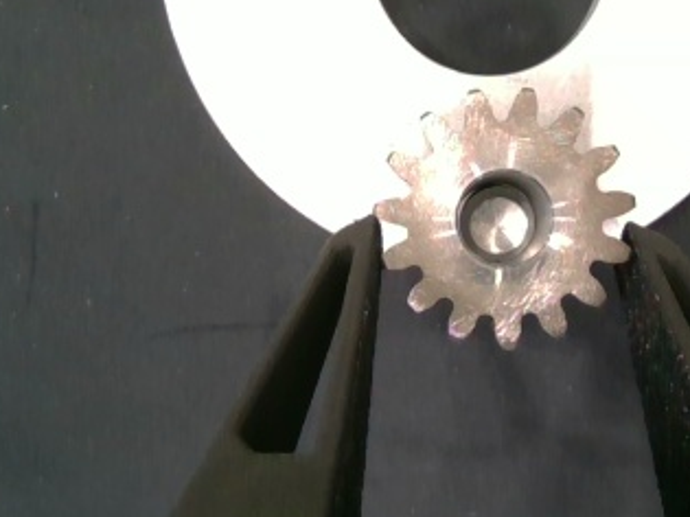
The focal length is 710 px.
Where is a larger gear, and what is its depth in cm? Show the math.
Position in the image: (507, 209)
Edges: (460, 128), (564, 328)
Size in pixels = √((564 - 460)² + (328 - 128)²) = 225 px
Real size ≈ 3.6 cm
Depth = focal length × real size / size in pixels = 710 × 3.6 / 225 = 11.4 cm
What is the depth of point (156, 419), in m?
0.178
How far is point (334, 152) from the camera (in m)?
0.159
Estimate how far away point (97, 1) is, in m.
0.156
